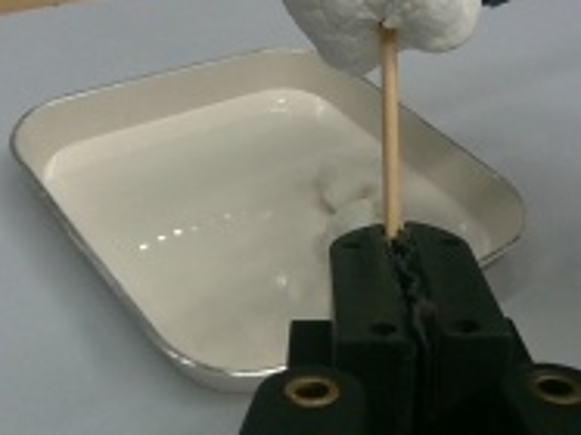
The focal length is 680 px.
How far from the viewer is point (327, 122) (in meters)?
0.311

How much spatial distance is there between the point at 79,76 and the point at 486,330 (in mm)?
283

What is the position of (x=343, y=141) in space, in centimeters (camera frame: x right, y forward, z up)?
(2.4, 30.0, 3.3)

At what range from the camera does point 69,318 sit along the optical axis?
0.213m

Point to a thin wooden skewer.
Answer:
[386, 122]

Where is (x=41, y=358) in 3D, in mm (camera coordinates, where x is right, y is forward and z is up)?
(-73, 201, -42)

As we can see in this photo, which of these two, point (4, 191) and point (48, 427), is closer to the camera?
point (48, 427)

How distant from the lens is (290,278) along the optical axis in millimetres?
234

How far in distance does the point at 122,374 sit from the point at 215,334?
31 mm

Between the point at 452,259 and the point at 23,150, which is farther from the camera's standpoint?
the point at 23,150

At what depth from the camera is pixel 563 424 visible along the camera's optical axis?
6.4 centimetres

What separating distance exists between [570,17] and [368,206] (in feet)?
0.887

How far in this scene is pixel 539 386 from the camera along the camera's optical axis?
0.233ft

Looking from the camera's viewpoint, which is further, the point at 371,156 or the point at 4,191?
the point at 371,156

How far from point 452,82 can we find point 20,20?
222mm

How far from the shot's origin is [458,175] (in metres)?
0.273

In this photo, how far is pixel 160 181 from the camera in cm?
26.5

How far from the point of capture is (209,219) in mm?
253
